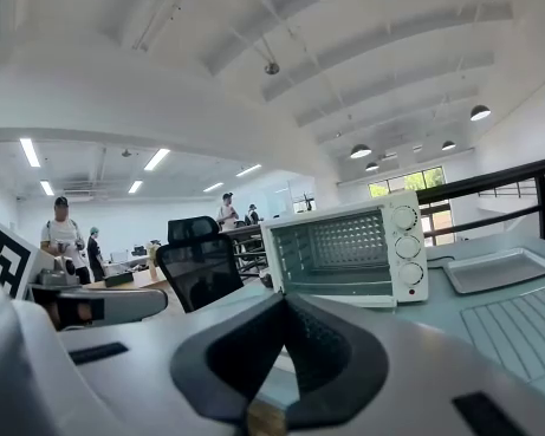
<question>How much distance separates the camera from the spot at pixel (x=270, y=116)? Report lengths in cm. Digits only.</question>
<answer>364.6</answer>
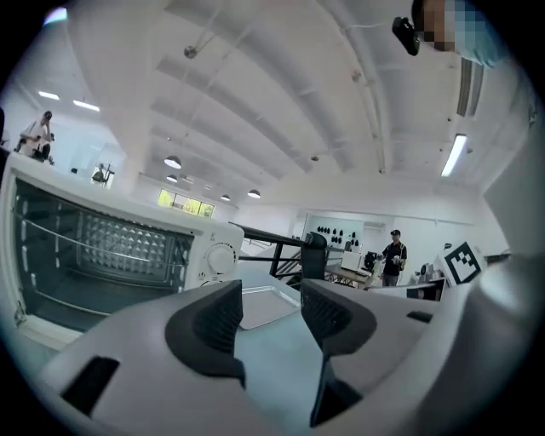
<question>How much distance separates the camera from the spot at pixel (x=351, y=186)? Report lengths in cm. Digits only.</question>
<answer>372.6</answer>
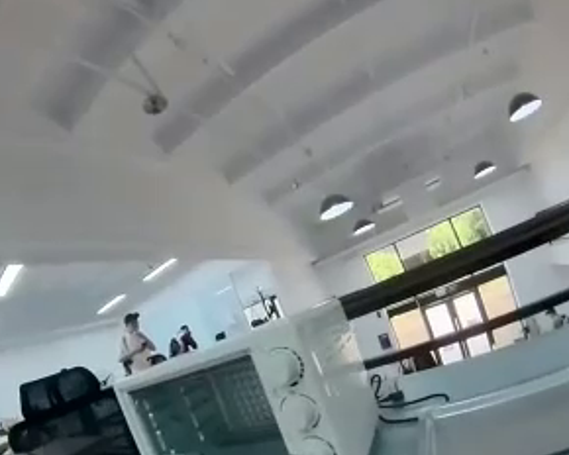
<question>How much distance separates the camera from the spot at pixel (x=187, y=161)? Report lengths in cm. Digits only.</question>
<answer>421.3</answer>
